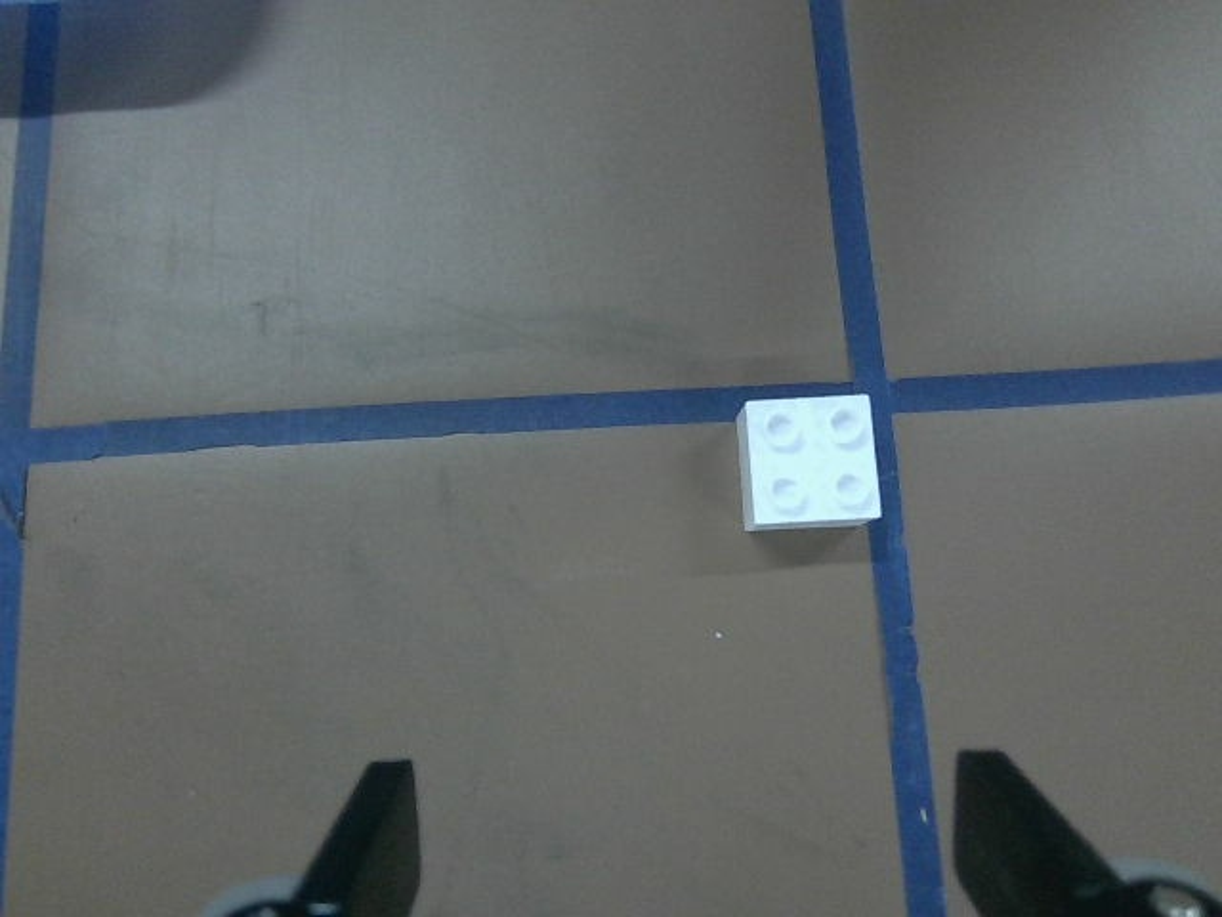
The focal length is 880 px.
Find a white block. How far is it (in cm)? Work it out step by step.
Location: (808, 467)
Opposite edges: (742, 467), (875, 458)
Size in the image = √((875 − 742)² + (467 − 458)²) = 133 px
True size ≈ 3.3 cm
Distance from the camera = focal length × true size / size in the image = 880 × 3.3 / 133 = 21.8 cm
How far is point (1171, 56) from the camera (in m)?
0.27
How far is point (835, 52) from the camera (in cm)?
26.7
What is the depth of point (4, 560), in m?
0.24
